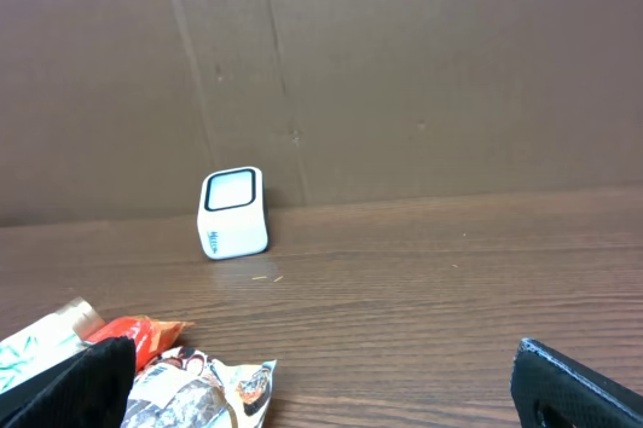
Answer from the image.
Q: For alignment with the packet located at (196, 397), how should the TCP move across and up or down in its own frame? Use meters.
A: 0.088 m to the left and 0.160 m down
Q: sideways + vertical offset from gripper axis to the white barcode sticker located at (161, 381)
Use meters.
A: 0.120 m to the left and 0.163 m down
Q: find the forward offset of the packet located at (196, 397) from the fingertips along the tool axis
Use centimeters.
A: 12.5 cm
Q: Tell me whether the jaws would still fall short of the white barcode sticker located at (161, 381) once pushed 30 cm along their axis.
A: no
